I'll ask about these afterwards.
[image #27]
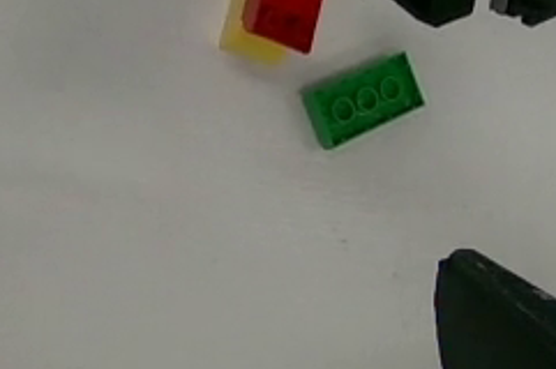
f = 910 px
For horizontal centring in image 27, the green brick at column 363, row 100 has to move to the left.
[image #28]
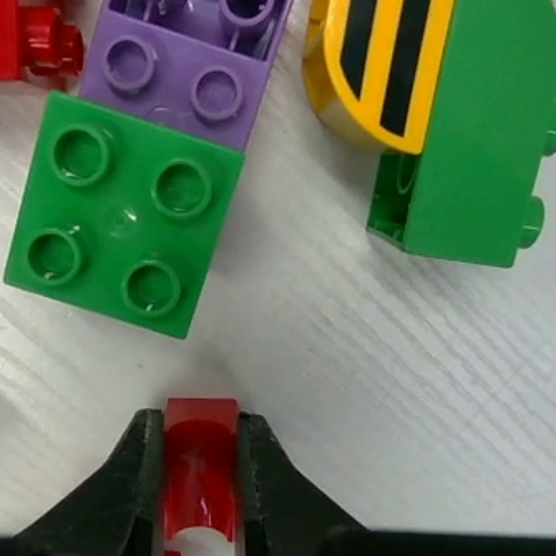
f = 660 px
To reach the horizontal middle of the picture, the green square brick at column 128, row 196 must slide right.
